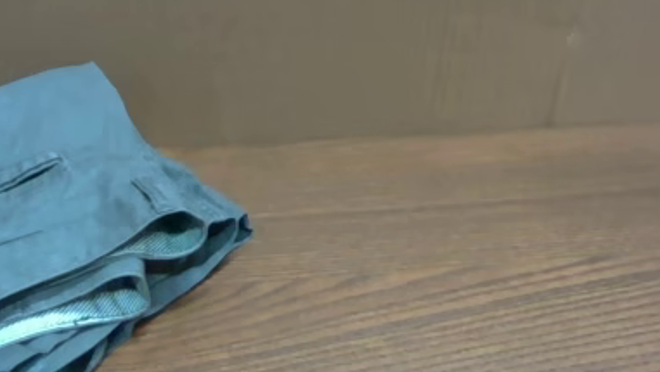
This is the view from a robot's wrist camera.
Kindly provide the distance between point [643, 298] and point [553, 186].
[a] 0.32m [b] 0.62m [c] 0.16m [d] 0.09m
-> c
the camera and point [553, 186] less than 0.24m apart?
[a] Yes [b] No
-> b
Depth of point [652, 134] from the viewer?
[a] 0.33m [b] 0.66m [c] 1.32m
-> b
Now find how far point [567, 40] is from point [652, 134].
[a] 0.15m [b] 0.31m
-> a
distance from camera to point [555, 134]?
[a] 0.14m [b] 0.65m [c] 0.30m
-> b
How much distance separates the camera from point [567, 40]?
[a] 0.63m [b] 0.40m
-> a
